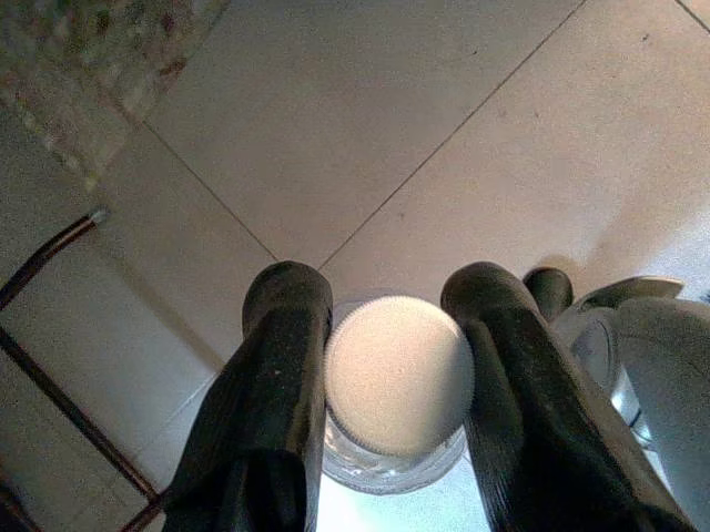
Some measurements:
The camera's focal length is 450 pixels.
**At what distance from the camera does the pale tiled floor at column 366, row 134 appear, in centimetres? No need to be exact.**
about 63 centimetres

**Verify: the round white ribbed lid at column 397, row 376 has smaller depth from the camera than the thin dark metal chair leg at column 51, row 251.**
yep

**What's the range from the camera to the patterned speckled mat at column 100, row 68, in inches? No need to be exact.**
about 28 inches

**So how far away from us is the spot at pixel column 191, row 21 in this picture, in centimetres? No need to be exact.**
about 66 centimetres

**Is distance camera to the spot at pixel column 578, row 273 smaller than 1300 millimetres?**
yep

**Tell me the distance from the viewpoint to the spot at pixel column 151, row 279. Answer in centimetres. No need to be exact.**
about 76 centimetres

